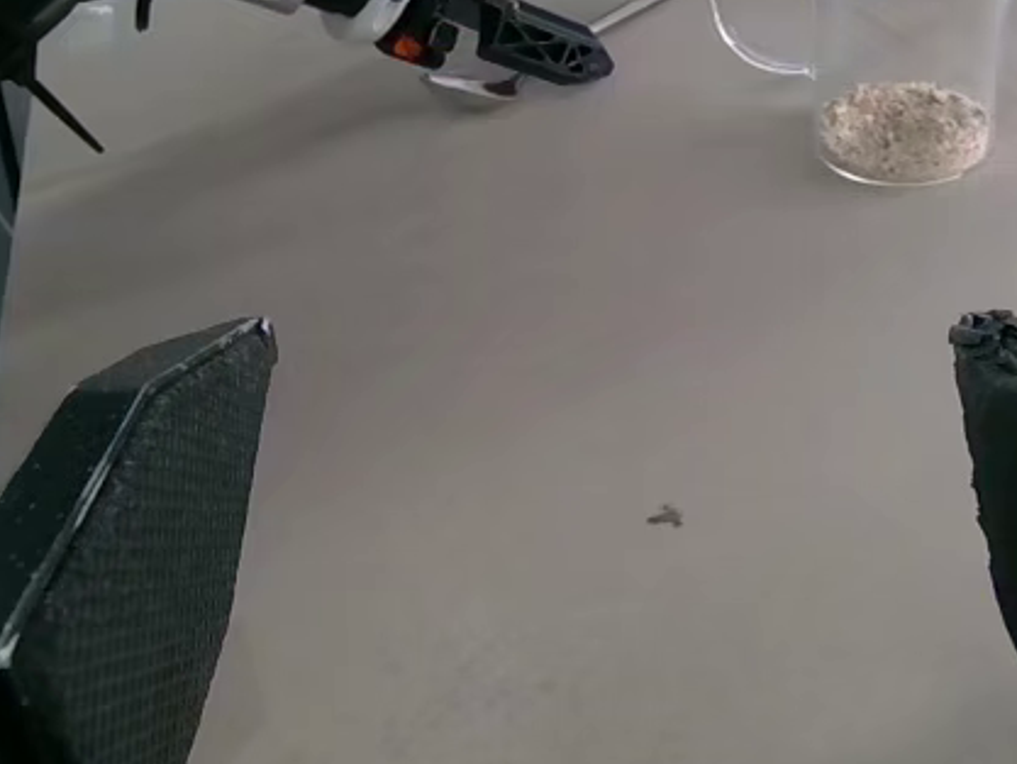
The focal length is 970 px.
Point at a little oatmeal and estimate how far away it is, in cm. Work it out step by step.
Location: (903, 128)
Edges: (818, 133), (988, 133)
Size in pixels = 988 − 818 = 170 px
Actual size ≈ 5.2 cm
Depth = focal length × actual size ÷ size in pixels = 970 × 5.2 ÷ 170 = 29.7 cm
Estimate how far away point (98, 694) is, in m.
0.062
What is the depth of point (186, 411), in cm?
7.7
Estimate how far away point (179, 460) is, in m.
0.075
